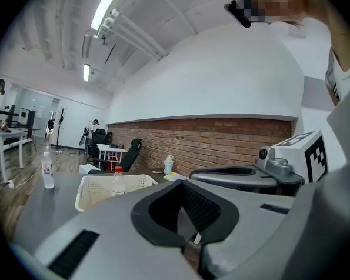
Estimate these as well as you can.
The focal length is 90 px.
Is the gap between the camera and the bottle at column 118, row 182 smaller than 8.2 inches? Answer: No.
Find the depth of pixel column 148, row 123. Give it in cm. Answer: ~155.7 centimetres.
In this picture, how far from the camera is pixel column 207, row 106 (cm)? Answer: ~78.0 centimetres.
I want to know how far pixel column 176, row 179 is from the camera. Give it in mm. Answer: ~876 millimetres.
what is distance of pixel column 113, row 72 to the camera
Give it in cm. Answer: ~239.0 centimetres.
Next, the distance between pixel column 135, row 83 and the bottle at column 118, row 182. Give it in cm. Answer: ~254.6 centimetres.
